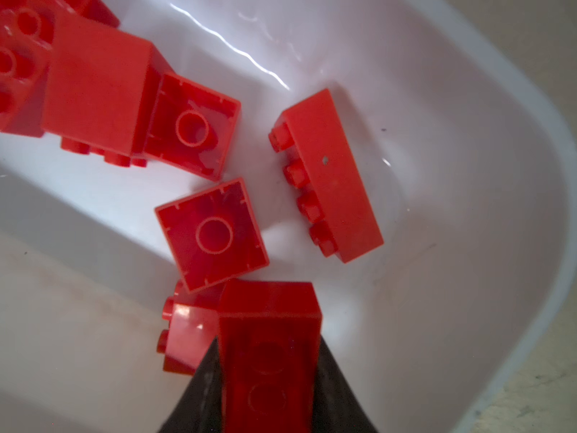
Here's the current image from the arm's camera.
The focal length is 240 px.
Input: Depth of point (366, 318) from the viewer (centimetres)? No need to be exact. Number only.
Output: 14
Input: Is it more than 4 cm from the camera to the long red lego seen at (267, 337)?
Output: Yes.
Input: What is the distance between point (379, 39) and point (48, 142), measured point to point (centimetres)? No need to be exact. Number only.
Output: 15
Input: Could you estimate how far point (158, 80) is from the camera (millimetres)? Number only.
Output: 90
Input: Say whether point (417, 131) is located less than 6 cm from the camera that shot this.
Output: No.
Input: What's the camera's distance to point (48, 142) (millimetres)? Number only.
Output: 106
